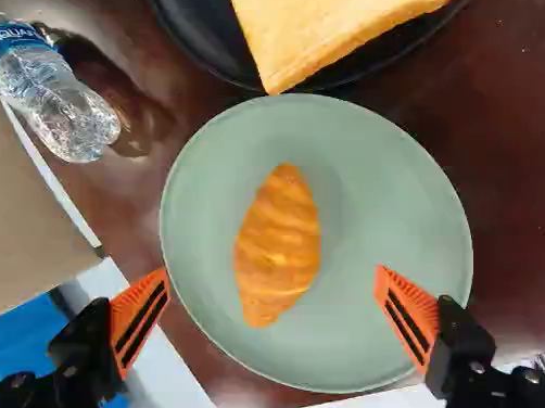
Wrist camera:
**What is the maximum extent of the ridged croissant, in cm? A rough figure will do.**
That's around 13 cm.

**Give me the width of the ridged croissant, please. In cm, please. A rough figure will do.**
7 cm wide.

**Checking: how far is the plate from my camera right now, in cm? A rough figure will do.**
Approximately 19 cm.

